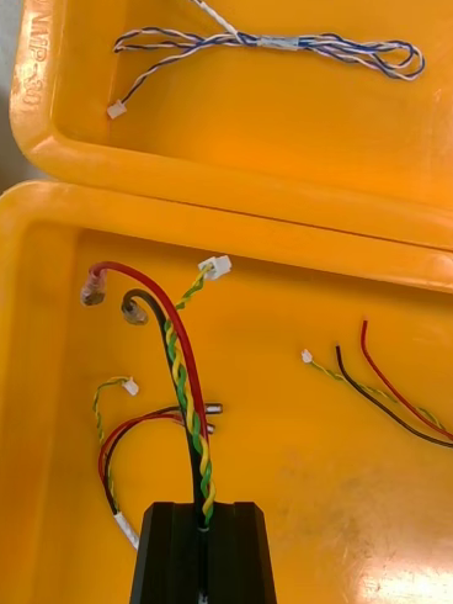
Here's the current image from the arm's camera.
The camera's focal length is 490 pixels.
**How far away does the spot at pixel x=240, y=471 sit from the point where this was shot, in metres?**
That's 0.263m.

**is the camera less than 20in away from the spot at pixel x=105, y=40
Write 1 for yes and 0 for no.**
1

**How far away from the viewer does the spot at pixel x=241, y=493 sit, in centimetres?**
26.6cm.

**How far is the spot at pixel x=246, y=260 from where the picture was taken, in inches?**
The spot at pixel x=246, y=260 sits about 9.5in away.

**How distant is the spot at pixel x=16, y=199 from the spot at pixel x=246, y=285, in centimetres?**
About 11.7cm apart.

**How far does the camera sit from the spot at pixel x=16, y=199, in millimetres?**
I'd estimate 171mm.

